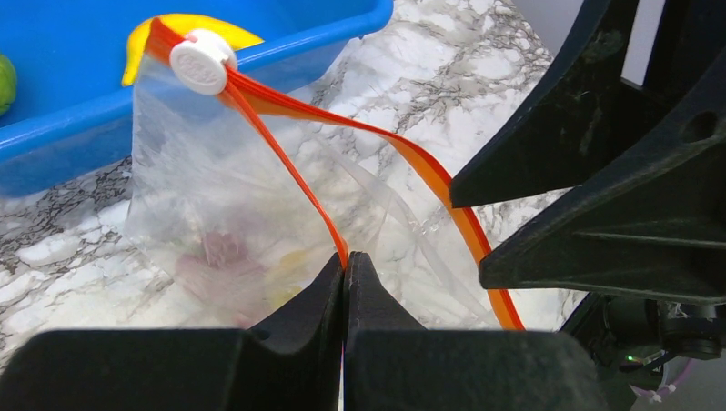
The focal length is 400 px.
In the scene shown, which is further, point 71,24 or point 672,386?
point 672,386

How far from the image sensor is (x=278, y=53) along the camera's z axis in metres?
0.304

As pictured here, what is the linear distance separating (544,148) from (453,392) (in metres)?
0.176

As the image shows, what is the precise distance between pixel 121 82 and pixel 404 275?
332 millimetres

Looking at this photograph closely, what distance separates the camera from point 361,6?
1.252 ft

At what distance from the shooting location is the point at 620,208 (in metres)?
0.126

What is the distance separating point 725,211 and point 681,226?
0.040ft

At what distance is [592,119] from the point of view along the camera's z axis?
0.176 metres

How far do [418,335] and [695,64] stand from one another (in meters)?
0.161

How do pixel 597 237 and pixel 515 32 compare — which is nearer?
pixel 597 237

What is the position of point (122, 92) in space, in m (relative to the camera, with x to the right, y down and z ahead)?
(-0.154, -0.073, 0.253)

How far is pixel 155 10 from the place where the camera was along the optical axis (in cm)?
41.3

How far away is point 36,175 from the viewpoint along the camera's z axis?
294 mm

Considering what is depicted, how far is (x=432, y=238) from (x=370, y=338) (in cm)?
42.4

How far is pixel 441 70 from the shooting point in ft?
1.788

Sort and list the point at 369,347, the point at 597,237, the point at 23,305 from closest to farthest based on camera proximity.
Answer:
the point at 369,347 < the point at 597,237 < the point at 23,305

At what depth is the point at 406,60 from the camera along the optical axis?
0.526 metres

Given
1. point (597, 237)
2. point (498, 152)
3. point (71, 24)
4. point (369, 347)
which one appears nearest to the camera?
point (369, 347)

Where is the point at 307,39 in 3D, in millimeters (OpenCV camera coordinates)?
(-44, -133, 317)

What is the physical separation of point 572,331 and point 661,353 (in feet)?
0.365

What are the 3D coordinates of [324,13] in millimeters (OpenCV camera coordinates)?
(-41, -205, 422)

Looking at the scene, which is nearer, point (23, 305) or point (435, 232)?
point (23, 305)

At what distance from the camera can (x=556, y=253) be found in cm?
13.7
